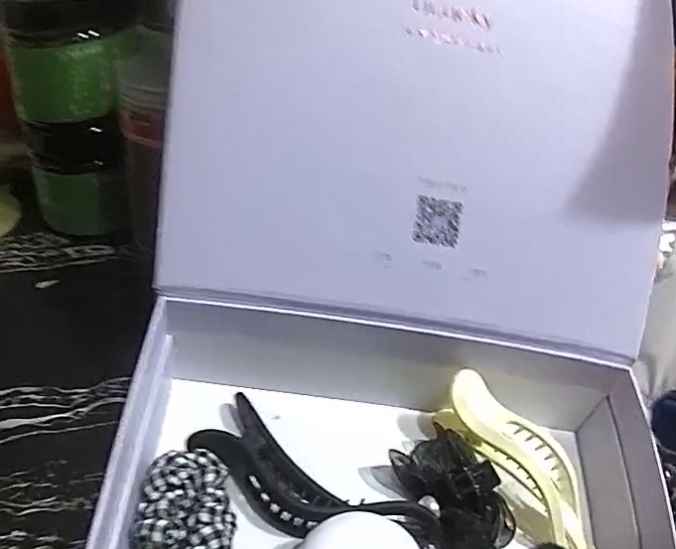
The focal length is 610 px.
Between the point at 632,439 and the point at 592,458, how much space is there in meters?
0.034

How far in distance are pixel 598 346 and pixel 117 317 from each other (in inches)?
9.64

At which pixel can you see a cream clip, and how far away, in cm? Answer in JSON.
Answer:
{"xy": [523, 452], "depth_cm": 24.5}

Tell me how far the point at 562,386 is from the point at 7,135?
37.1cm

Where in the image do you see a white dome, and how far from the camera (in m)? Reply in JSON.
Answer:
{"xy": [387, 547], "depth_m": 0.202}

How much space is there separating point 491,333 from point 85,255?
9.27 inches

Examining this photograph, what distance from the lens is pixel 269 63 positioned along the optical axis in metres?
0.239

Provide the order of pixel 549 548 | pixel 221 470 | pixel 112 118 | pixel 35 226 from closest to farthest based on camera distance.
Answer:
1. pixel 549 548
2. pixel 221 470
3. pixel 112 118
4. pixel 35 226

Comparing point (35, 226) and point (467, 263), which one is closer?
point (467, 263)

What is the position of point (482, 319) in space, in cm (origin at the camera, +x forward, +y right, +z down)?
(26.0, 6.3, 1.7)

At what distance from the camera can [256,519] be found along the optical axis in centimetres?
23.7

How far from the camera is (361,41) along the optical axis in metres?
0.240

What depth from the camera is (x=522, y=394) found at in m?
0.284

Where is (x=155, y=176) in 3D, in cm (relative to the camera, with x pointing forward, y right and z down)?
(29.1, -8.8, -5.1)

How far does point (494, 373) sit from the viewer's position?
276 millimetres

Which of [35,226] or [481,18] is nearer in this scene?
[481,18]

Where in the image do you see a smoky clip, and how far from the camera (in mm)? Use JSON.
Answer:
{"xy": [459, 502], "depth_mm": 235}

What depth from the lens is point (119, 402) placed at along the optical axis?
0.272 m

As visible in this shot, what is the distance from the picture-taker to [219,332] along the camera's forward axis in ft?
0.859

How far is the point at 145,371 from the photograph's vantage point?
22.4cm
